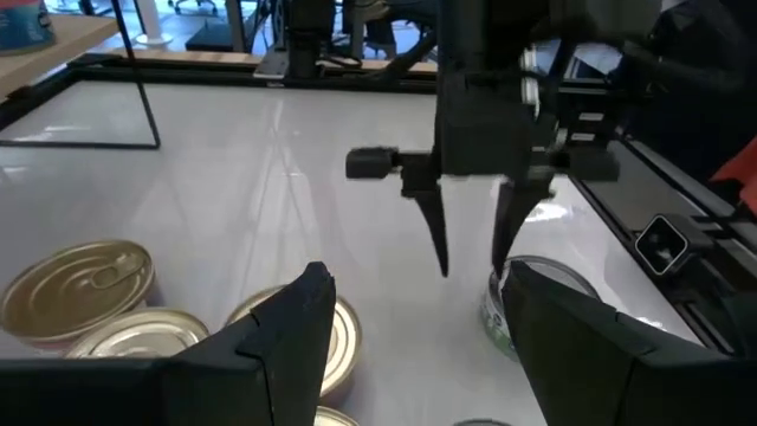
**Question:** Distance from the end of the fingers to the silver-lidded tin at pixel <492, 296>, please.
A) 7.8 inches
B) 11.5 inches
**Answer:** A

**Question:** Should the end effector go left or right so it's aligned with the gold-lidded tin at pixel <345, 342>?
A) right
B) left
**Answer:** B

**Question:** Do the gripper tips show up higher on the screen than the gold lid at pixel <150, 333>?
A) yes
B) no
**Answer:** A

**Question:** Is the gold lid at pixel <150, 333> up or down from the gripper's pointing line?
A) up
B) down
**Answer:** B

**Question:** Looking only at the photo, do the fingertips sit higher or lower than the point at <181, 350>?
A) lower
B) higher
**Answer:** B

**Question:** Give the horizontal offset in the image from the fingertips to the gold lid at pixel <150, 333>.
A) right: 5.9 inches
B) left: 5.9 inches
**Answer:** B

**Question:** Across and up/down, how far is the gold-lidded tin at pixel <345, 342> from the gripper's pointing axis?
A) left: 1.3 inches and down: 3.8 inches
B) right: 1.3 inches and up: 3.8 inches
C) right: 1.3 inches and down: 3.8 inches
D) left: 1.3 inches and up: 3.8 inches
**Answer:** A

